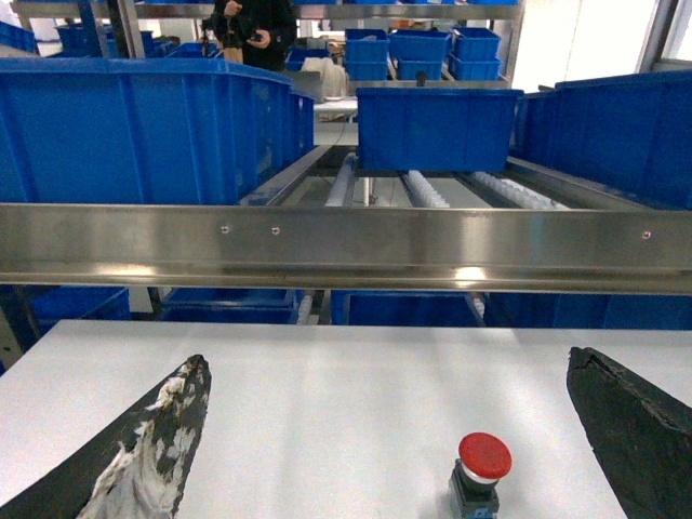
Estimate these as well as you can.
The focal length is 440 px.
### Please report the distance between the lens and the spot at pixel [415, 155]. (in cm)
92.3

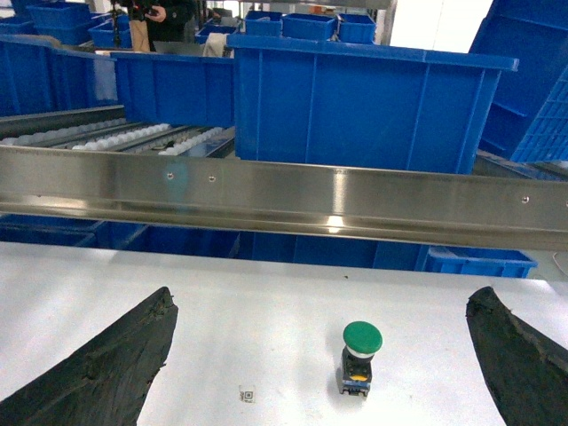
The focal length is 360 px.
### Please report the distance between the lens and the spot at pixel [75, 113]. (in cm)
88.4

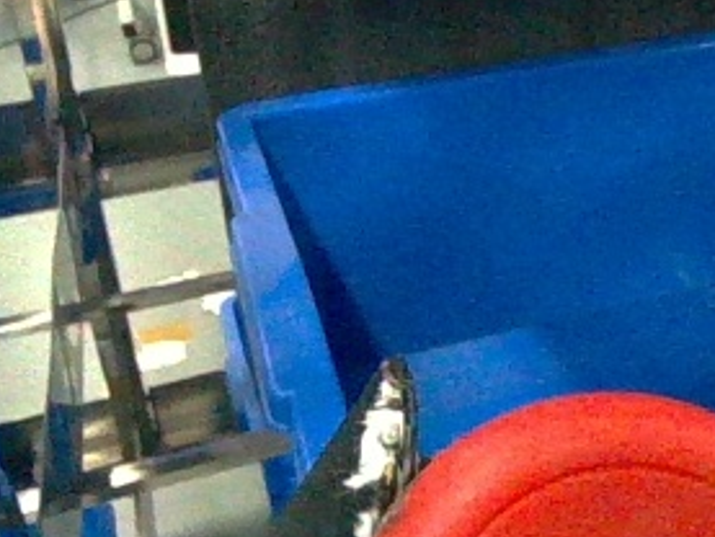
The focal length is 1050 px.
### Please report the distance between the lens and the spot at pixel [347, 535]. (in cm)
7.5

